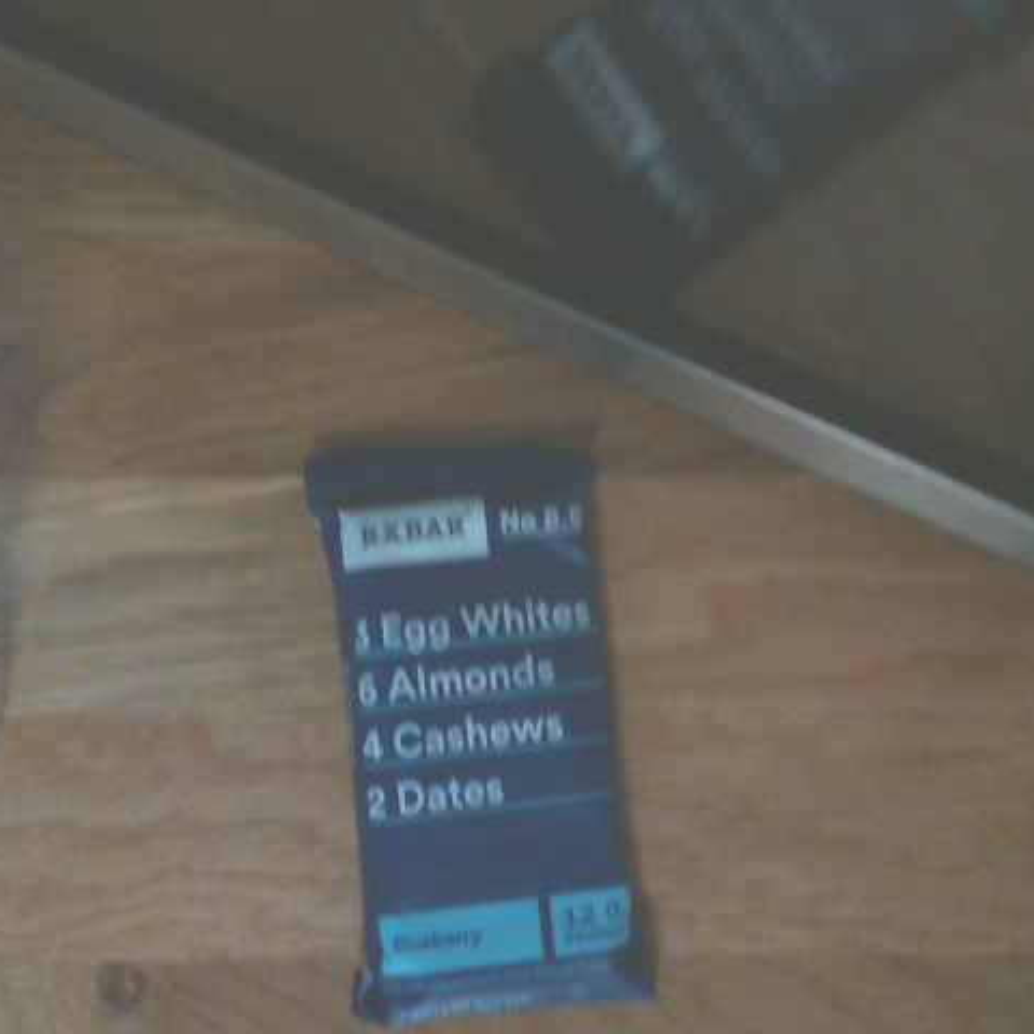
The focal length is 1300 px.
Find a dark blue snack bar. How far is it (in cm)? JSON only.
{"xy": [496, 888], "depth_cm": 26.8}
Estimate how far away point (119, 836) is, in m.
0.277
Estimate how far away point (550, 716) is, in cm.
27.3
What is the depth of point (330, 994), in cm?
27.3
